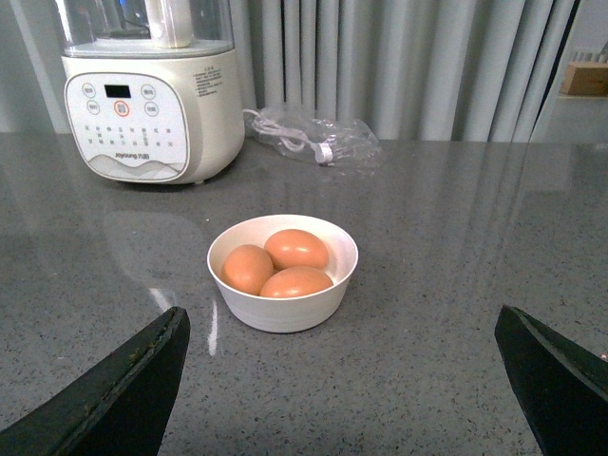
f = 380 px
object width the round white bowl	11.0 cm
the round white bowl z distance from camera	26.7 cm
